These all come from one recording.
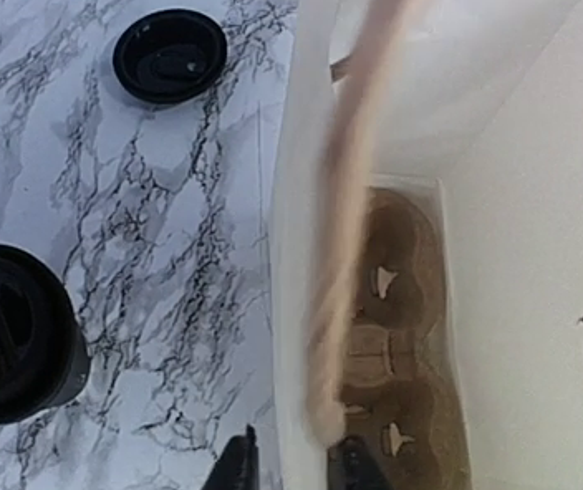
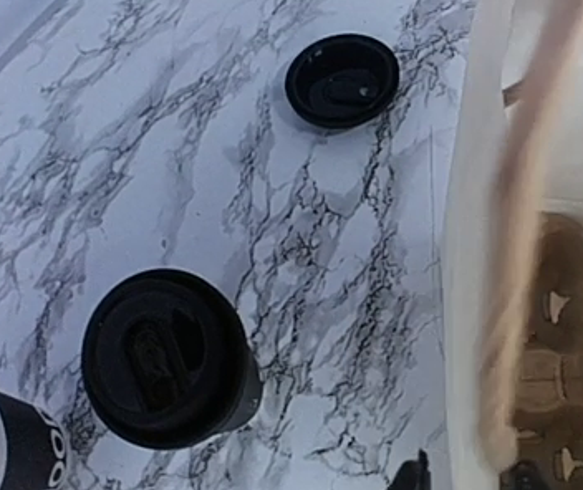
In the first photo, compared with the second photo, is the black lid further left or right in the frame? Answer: Left.
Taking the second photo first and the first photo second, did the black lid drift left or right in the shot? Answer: Left.
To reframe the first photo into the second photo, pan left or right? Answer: Left.
